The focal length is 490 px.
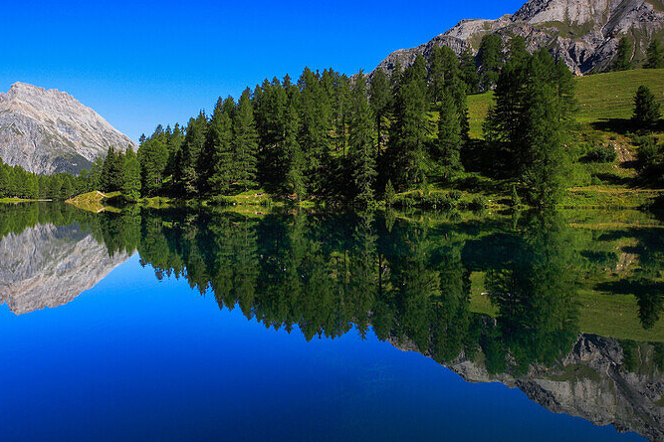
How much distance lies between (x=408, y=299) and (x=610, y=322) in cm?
667

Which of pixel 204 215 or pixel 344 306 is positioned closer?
pixel 344 306

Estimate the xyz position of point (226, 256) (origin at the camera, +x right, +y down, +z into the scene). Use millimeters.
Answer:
(-6919, 2256, 31568)

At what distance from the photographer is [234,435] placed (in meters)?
9.40

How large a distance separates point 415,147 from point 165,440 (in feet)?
228

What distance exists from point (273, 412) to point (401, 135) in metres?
68.3

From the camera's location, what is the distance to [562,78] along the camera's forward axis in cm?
7930

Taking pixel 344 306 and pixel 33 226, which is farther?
pixel 33 226

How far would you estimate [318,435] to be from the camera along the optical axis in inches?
379

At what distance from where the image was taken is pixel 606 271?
25866 mm

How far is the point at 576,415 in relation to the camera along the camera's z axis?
35.9 feet

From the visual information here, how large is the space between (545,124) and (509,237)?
3053cm

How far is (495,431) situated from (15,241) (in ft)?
148

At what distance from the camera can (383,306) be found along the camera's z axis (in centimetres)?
1905

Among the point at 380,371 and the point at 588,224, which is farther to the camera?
the point at 588,224

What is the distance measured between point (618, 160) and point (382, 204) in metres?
34.3

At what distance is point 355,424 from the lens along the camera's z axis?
10222 millimetres

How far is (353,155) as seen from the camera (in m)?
78.2

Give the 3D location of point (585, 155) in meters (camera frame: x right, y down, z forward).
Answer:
(37.28, -9.88, 76.11)

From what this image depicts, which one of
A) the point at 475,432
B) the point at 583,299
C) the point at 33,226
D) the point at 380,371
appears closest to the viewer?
the point at 475,432

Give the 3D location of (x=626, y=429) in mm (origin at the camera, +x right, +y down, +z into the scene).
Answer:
(5658, 4009, 10391)

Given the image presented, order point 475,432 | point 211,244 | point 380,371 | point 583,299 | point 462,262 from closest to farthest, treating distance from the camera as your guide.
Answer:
point 475,432, point 380,371, point 583,299, point 462,262, point 211,244

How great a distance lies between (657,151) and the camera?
7197cm
